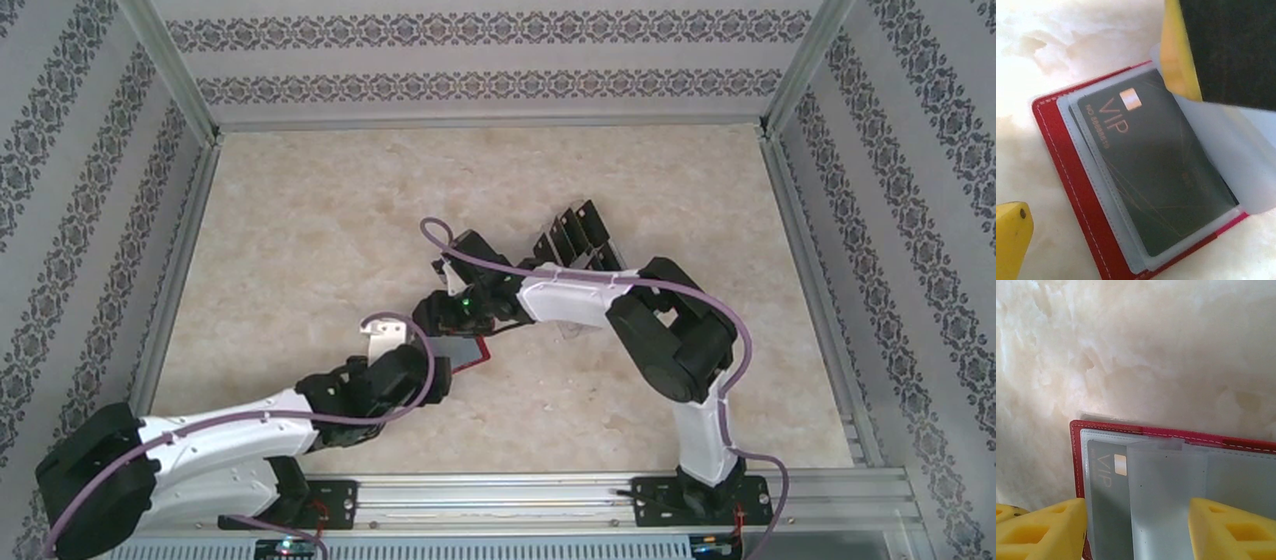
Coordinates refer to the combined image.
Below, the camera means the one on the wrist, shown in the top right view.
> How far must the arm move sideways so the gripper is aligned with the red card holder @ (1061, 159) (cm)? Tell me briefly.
Estimate: 5.2 cm to the left.
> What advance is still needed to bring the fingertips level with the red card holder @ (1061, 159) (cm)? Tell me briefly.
About 4.3 cm.
